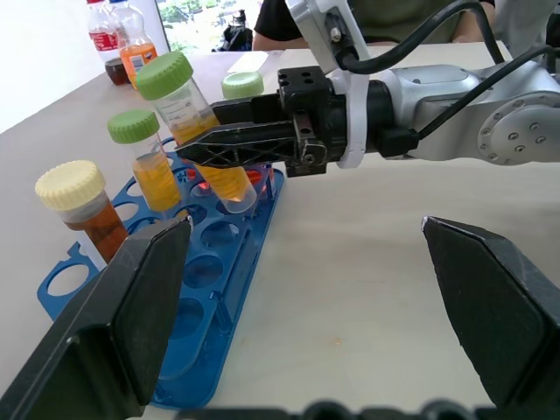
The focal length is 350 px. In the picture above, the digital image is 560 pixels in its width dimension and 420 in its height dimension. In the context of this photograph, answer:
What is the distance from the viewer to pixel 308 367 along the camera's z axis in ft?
0.742

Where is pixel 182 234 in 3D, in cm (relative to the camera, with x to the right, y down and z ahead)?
(-2.7, 0.7, 9.6)

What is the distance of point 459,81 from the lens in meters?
0.222

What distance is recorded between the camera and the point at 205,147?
21.7cm

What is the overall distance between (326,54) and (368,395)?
0.680 ft

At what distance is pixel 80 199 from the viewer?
0.631ft

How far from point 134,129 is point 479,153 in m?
0.236

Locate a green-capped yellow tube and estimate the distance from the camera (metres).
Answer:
(149, 166), 0.255 metres

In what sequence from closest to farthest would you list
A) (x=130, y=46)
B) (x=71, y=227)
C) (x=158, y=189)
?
(x=71, y=227) → (x=158, y=189) → (x=130, y=46)

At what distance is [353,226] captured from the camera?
0.317m

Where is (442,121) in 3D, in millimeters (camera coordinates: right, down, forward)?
(100, -56, 213)

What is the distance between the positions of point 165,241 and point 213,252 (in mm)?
151

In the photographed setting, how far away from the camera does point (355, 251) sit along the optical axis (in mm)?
294

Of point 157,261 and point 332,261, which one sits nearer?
point 157,261

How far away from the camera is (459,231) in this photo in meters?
0.088

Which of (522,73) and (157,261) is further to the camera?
(522,73)

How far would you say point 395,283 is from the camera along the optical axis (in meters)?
0.263

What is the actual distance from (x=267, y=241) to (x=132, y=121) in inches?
5.96
